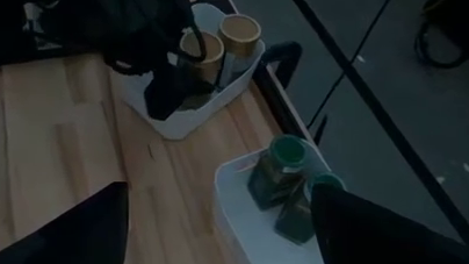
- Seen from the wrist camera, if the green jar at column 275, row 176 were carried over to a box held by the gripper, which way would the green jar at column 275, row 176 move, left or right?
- left
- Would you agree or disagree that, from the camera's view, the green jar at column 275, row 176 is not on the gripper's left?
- agree
